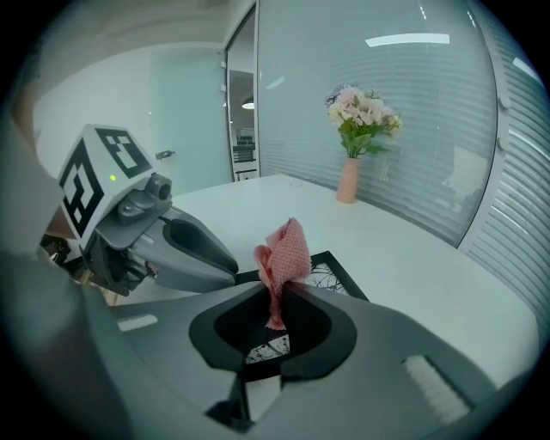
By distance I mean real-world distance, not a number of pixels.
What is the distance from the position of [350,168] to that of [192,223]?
372mm

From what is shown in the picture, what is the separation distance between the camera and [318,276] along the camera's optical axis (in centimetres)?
15.1

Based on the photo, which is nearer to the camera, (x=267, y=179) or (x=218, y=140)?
(x=267, y=179)

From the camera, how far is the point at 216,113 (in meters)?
1.30

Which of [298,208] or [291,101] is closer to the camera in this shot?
[298,208]

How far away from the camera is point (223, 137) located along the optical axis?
1476mm

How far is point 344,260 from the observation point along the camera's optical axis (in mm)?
180

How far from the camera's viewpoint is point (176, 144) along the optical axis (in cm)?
118.9

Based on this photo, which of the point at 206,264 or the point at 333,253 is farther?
the point at 333,253

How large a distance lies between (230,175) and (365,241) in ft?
6.00

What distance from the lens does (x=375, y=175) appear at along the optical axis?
335mm

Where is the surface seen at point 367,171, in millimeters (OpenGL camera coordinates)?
(287, 142, -351)

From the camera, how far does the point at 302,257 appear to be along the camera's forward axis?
0.10 m

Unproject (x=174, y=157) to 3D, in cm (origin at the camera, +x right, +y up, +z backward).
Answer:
(-121.6, 69.9, -123.7)

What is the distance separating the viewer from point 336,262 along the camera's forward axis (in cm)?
16.2

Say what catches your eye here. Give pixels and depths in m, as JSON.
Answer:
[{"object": "cloth", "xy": [283, 252], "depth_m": 0.106}]

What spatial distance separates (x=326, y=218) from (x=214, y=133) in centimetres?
177.7

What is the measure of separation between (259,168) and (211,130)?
1.06 m
